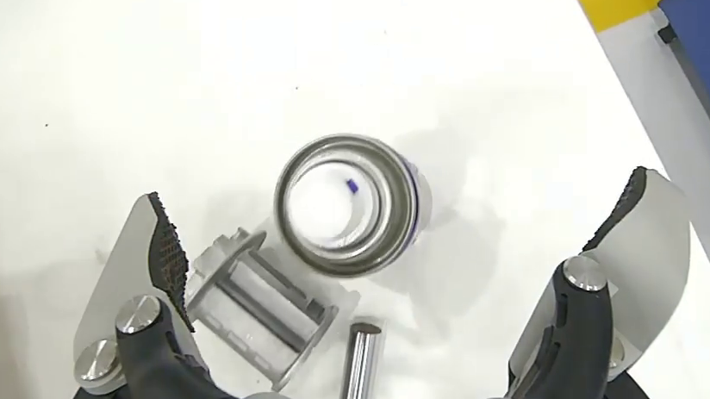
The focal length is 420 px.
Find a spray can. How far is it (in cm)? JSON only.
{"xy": [350, 204], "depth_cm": 10.9}
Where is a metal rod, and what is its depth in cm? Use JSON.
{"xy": [362, 356], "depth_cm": 19.3}
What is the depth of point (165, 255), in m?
0.10
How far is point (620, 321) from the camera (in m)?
0.08
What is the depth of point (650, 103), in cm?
89.0
